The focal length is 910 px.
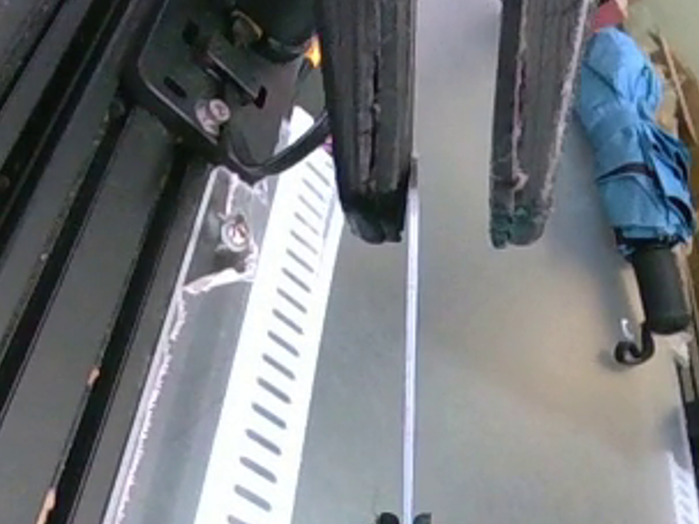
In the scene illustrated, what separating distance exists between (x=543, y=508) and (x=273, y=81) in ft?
0.827

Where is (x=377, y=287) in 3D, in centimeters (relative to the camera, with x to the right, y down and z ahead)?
(1.3, 1.2, 42.2)

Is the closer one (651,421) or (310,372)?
(310,372)

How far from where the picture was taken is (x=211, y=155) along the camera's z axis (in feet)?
1.184

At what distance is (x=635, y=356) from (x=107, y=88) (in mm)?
443

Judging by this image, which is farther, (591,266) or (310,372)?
(591,266)

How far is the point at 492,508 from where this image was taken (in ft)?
1.392

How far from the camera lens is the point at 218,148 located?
1.178 feet

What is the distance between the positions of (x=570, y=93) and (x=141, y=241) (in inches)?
9.79

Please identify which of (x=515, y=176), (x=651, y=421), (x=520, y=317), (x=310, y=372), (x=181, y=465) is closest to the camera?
(x=515, y=176)

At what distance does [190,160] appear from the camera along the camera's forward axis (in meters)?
0.357

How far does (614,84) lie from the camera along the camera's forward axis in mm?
742

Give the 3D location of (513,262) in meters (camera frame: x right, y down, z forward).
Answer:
(0.101, 0.000, 0.552)

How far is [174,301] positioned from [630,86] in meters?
0.543

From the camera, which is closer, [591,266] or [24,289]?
[24,289]

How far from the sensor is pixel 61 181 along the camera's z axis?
30.3cm

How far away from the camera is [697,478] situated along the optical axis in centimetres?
65.3

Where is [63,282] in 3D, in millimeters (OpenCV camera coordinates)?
(-89, 6, 288)

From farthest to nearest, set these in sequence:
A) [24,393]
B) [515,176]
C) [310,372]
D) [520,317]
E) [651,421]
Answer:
[651,421] → [520,317] → [310,372] → [24,393] → [515,176]

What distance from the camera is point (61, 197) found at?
0.300 metres

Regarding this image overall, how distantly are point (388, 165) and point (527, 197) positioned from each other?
1.5cm

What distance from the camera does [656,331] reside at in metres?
0.685

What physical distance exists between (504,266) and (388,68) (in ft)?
1.494
